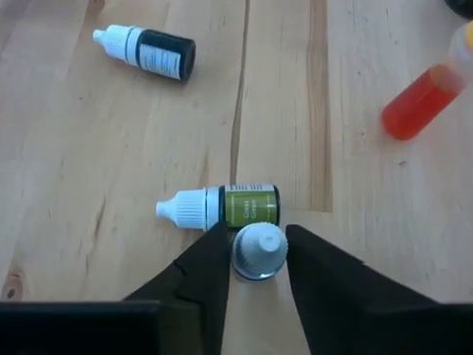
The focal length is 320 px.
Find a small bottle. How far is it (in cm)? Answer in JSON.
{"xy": [155, 50], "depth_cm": 14.3}
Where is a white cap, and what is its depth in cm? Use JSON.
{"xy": [260, 243], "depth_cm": 9.1}
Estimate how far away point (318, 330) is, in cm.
7.7
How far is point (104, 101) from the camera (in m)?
0.151
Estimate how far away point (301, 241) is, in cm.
9.1
